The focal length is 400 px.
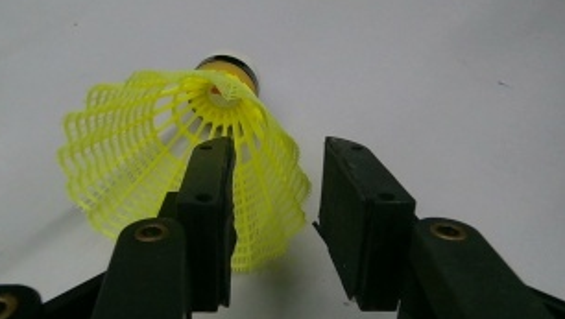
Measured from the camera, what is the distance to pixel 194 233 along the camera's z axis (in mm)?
74

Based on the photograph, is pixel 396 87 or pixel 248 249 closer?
pixel 248 249

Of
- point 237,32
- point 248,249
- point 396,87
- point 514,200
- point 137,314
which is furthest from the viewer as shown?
point 237,32

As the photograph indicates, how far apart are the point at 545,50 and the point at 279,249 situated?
6.46 inches

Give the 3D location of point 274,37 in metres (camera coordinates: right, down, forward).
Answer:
(-0.004, -0.059, 0.197)

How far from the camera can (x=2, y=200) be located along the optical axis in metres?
0.133

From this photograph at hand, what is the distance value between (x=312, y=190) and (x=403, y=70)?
0.274 feet

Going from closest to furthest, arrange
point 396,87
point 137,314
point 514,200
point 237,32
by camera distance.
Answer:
point 137,314, point 514,200, point 396,87, point 237,32

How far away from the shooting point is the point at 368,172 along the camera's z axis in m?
0.086

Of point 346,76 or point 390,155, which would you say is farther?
point 346,76

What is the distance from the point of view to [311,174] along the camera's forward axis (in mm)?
139

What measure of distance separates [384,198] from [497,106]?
117 mm

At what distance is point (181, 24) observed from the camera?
0.668 feet

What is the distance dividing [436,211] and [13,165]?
0.153 metres

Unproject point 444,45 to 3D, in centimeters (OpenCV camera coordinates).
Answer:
(7.5, -5.4, 19.5)

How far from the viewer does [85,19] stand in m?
0.206

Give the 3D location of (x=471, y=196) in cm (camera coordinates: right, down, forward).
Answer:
(6.4, 1.3, 14.0)

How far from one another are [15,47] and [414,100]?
0.622 ft

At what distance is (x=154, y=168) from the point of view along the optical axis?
0.140m

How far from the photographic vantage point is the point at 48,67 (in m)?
0.180

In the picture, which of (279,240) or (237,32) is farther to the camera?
(237,32)

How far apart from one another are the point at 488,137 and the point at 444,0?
98 mm

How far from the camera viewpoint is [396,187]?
82mm
